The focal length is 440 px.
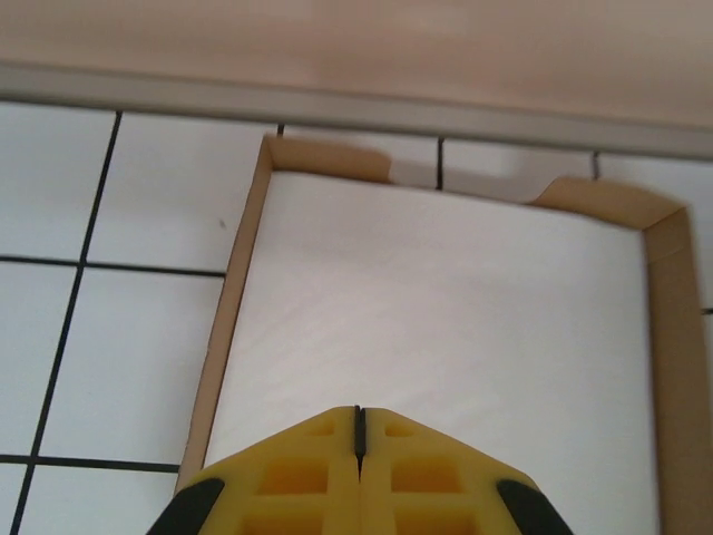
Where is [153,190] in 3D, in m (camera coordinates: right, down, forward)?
(-0.117, -0.047, 0.256)

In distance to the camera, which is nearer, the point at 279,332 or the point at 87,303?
the point at 279,332

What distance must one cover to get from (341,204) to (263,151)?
0.047 meters

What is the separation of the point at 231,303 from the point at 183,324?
4.6 centimetres

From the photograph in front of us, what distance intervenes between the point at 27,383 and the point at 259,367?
125 millimetres

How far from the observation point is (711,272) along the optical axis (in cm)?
26.0

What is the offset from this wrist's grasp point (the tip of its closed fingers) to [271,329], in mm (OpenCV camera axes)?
(-40, -6, 113)

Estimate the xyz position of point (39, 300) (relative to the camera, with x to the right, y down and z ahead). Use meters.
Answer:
(-0.169, 0.016, 0.234)

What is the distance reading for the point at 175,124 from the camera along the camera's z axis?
26.9 centimetres

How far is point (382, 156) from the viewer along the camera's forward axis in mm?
224

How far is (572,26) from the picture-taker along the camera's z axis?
236mm

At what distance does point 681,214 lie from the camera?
0.217 meters

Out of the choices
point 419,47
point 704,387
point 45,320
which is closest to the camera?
point 704,387

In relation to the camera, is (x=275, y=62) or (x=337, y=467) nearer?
(x=337, y=467)

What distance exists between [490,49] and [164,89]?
0.202 metres

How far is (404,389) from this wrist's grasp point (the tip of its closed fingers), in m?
0.112

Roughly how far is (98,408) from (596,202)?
278 millimetres

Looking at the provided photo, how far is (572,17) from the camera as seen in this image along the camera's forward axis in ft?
0.757

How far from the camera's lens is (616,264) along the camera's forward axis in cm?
22.4

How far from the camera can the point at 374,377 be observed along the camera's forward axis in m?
0.203

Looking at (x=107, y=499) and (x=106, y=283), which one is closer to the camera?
(x=107, y=499)

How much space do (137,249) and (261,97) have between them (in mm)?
121

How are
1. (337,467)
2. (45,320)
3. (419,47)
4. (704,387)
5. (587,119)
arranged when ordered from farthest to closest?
(587,119) > (419,47) > (45,320) > (704,387) > (337,467)

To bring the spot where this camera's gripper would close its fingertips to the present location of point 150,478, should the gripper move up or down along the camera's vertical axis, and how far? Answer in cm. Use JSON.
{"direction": "down", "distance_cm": 6.8}

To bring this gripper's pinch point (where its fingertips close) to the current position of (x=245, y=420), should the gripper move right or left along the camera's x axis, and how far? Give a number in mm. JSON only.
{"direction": "left", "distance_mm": 50}

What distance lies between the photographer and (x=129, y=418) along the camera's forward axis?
0.722 ft

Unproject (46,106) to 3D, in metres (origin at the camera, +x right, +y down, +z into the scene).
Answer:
(-0.189, -0.100, 0.268)
